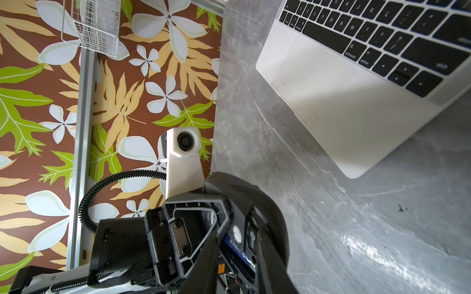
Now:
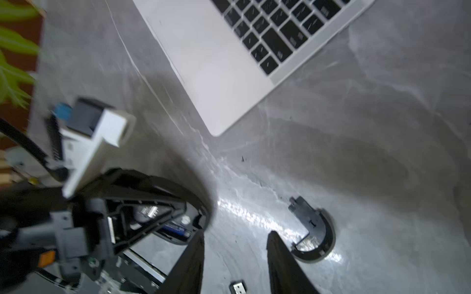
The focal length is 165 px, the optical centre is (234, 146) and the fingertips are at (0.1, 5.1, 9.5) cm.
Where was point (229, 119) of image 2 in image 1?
[372, 156]
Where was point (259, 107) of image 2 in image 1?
[418, 139]
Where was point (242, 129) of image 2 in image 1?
[393, 168]
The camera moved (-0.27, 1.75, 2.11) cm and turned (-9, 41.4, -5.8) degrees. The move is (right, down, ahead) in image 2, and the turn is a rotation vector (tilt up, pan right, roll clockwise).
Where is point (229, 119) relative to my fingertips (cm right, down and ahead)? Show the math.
In image 1: (372, 156)
Lens distortion: small, but non-square pixels can throw off triangulation
Estimated depth ~ 20.6 cm
Right of the camera ~ -0.6 cm
Down from the camera ~ -3.2 cm
Offset = (right, down, depth) - fingertips = (-0.6, -3.2, 20.6) - (0.1, 5.1, 9.5) = (-0.7, -8.3, 11.1) cm
Between the fingers? no
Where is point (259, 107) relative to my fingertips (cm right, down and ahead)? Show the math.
In image 1: (418, 139)
Lens distortion: small, but non-square pixels can throw off triangulation
Estimated depth ~ 20.0 cm
Right of the camera ~ 3.1 cm
Down from the camera ~ -4.4 cm
Offset = (right, down, depth) - fingertips = (3.1, -4.4, 20.0) - (0.1, 5.1, 9.5) = (3.0, -9.5, 10.5) cm
Between the fingers? no
